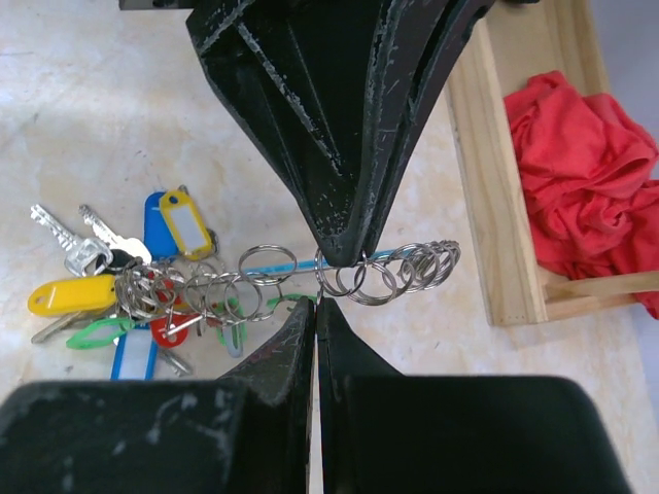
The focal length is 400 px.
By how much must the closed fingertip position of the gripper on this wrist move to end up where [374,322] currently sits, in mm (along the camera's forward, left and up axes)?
(180, -40, -39)

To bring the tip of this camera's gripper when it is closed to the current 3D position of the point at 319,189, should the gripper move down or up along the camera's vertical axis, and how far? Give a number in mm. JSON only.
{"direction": "up", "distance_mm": 39}

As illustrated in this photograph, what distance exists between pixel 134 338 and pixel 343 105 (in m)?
0.200

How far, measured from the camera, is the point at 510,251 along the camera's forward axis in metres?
0.367

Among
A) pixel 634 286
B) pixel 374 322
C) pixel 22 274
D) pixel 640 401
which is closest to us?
pixel 22 274

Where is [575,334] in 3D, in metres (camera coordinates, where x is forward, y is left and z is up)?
(0.456, -0.280, -0.097)

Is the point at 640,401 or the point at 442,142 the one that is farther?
the point at 640,401

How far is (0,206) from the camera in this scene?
0.225 m

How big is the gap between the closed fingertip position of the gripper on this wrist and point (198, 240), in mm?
141

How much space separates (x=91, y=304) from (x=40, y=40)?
17.2cm

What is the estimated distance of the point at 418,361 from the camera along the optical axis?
343 mm

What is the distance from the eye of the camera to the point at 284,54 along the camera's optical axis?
0.106 m

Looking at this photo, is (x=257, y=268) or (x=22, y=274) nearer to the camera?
(x=22, y=274)

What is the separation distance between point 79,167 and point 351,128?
0.215 m

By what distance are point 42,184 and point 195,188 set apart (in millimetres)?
88

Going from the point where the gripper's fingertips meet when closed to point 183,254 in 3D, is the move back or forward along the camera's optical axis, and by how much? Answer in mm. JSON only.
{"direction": "forward", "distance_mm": 110}

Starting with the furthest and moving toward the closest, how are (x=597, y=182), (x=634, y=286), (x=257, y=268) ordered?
(x=597, y=182), (x=634, y=286), (x=257, y=268)

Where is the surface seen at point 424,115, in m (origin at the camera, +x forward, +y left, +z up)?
(0.109, -0.026, 0.036)

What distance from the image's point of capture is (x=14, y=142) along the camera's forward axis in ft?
0.767

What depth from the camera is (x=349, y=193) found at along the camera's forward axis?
0.383 feet

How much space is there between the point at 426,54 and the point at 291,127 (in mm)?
45

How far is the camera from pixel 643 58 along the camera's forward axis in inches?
19.32

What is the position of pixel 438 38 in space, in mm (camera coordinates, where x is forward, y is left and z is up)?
(92, -25, 49)

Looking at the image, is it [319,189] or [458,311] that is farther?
[458,311]

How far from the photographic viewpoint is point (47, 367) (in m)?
0.221

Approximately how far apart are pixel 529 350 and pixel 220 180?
0.346 meters

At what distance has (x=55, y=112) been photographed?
0.247 m
